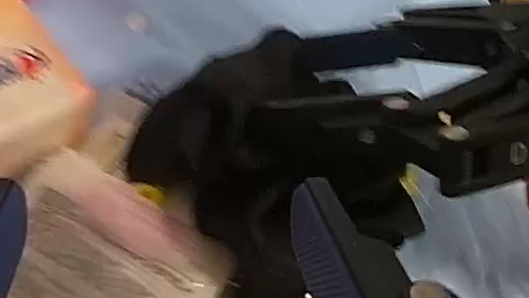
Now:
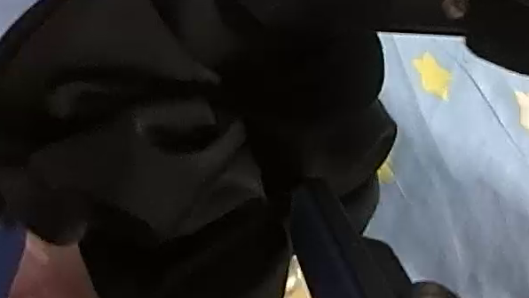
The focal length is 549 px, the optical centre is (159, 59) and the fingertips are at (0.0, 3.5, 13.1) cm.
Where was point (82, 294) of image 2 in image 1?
[188, 256]
